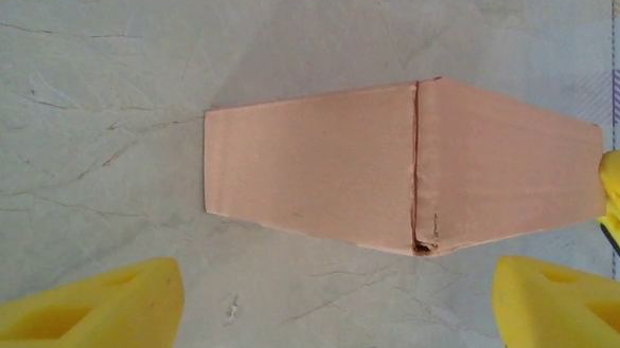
[request] What two moves in the plane at right angles to the fingers would put the TCP in line with the cardboard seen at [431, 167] in millimetres? Format: JSON Positive means right and up.
[reply] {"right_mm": 22, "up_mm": 21}
[request] Say the depth of the cardboard. (in millimetres) Format: JSON
[reply] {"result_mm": 96}
